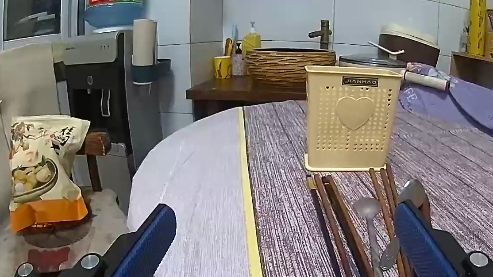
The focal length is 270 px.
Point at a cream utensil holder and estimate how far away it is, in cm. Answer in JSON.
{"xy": [352, 123], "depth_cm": 39.3}
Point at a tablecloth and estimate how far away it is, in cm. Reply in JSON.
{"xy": [198, 205], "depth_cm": 32.3}
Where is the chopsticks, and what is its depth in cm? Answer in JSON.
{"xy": [341, 250], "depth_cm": 25.1}
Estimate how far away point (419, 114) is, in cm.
73.1
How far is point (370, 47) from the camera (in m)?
1.35
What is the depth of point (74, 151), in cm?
43.6
